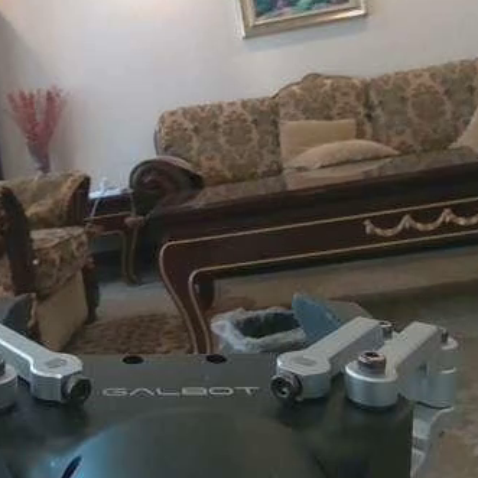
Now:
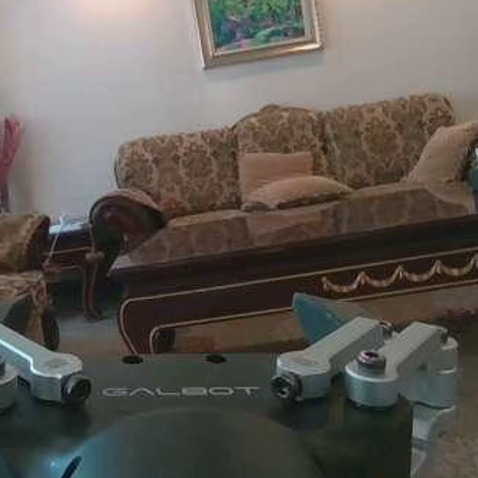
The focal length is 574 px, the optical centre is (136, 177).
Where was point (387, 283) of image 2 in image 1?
[433, 227]
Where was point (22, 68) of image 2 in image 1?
[63, 41]
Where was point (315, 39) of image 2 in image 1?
[359, 5]
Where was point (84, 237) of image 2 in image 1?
[124, 202]
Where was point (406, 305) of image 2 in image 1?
[454, 267]
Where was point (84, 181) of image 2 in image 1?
[124, 151]
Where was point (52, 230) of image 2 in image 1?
[93, 195]
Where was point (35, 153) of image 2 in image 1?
[76, 125]
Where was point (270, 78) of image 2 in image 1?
[313, 46]
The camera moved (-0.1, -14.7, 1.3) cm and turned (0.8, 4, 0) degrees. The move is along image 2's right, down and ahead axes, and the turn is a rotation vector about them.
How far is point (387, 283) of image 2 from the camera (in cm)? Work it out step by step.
Same point in image 1: (433, 227)
Lens distortion: small
Corrected for the turn = (433, 227) rotated by (-0.8, -4, 0) degrees = (384, 233)
Shift in y = 233 - 283 = -50 px
Pixels from centre = 233 - 177 = 56 px
Depth = (focal length * move down - pixels from centre * move ahead) / shift = (574 * (-14.7) - 56 * 1.3) / (-50) = (-8437.8 - 72.8) / (-50) = -8510.6 / (-50) = 170.2 cm
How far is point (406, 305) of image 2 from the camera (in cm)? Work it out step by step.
Same point in image 1: (454, 267)
Lens distortion: small
Corrected for the turn = (454, 267) rotated by (-0.8, -4, 0) degrees = (404, 272)
Shift in y = 272 - 305 = -33 px
Pixels from centre = 272 - 177 = 95 px
Depth = (focal length * move down - pixels from centre * move ahead) / shift = (574 * (-14.7) - 95 * 1.3) / (-33) = (-8437.8 - 123.5) / (-33) = -8561.3 / (-33) = 259.4 cm
